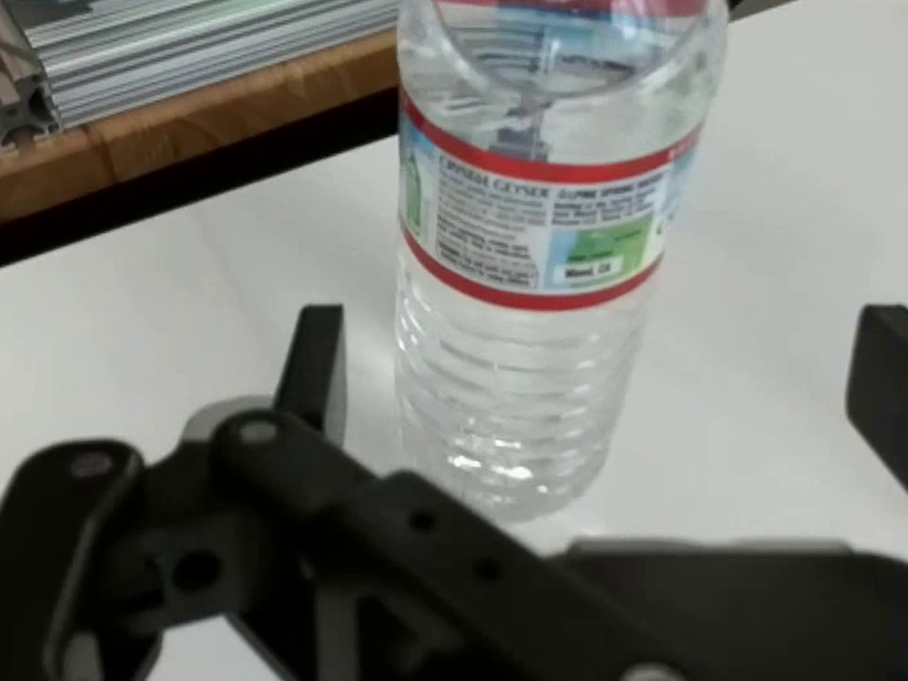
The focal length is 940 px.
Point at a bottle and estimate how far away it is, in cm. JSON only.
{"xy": [565, 7], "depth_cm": 16.8}
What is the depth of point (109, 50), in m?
0.467
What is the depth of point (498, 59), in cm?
17.1
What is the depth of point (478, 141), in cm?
17.7
